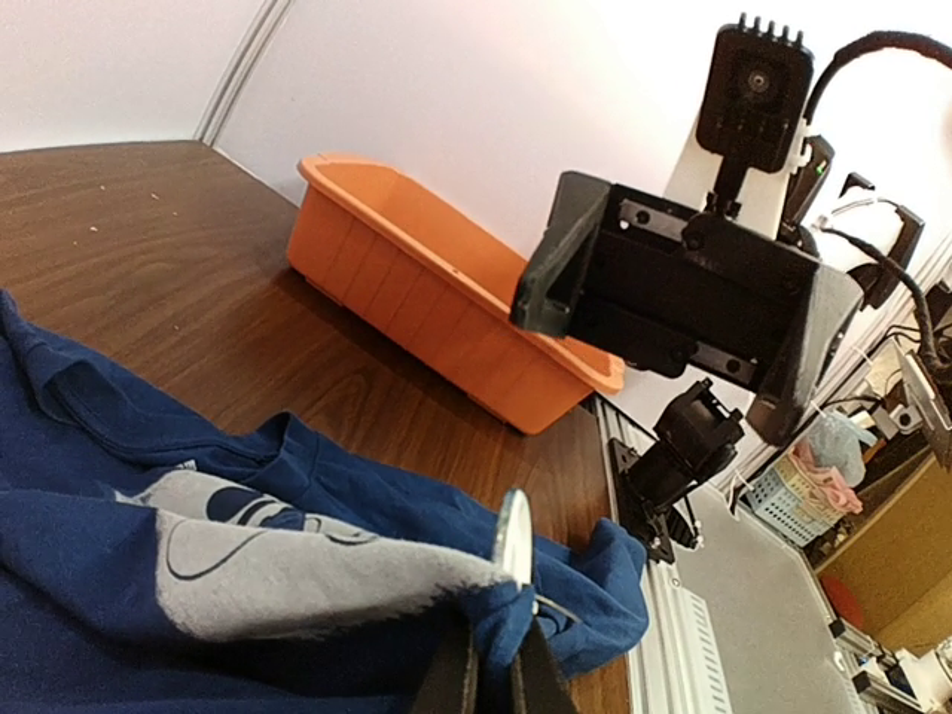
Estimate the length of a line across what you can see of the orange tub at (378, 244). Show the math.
Physical size ≈ 31.6 cm
Edge pixels: (307, 192), (588, 393)
Size in the image = √((588 − 307)² + (393 − 192)²) = 345 px
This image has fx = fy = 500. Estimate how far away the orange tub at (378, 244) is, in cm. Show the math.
Distance from the camera = focal length × physical size ÷ size in the image = 500 × 31.6 ÷ 345 = 45.8 cm
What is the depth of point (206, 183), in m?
0.51
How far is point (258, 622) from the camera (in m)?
0.10
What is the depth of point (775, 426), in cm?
11.7
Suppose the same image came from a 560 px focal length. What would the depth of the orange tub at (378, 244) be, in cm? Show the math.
Distance from the camera = focal length × physical size ÷ size in the image = 560 × 31.6 ÷ 345 = 51.3 cm
